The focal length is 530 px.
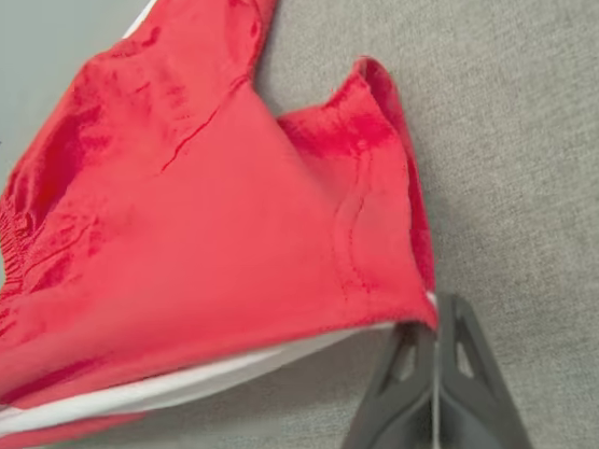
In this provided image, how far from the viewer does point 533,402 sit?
0.443ft

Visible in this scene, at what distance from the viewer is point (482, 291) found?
0.160m

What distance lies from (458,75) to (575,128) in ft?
0.181

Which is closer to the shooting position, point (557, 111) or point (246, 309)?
point (557, 111)

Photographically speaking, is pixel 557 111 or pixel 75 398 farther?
pixel 75 398

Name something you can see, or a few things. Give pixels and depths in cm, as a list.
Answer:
- garment [192, 239]: 25.6 cm

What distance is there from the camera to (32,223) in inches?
15.78

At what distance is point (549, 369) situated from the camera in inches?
5.28

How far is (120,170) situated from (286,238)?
0.603ft

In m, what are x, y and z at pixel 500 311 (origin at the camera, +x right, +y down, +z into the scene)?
(0.061, 0.027, 0.153)

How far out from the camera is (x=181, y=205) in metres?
0.280

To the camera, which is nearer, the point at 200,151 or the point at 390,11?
the point at 390,11

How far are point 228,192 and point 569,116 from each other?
151 mm

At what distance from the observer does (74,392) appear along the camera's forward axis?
25.7cm

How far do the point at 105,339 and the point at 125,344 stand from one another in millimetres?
14

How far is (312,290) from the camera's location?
0.185 metres

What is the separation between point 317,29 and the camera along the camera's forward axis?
10.70 inches

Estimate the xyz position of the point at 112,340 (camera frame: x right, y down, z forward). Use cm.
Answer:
(-7.9, 5.1, 24.8)
